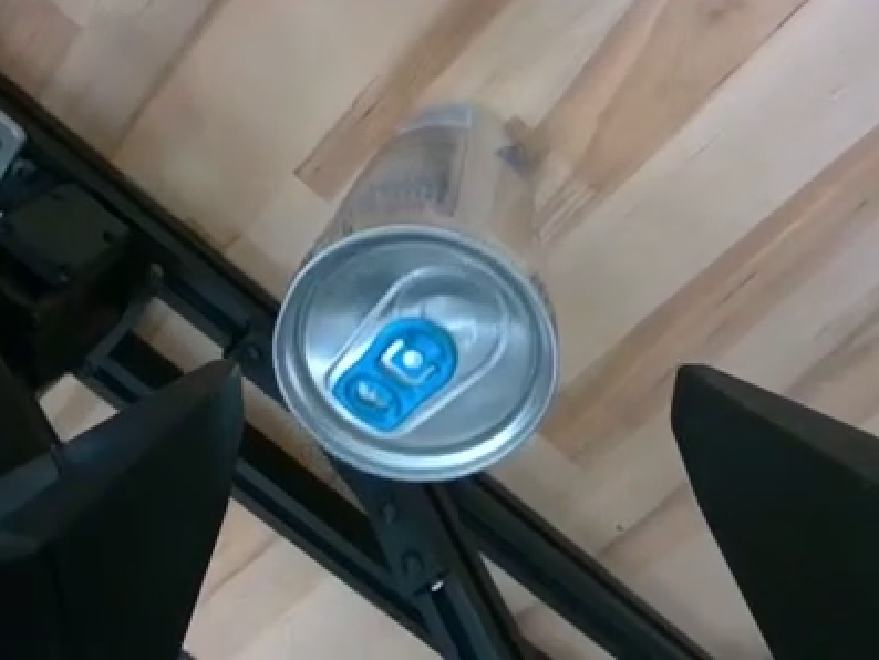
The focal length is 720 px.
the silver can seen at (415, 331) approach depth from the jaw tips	2cm
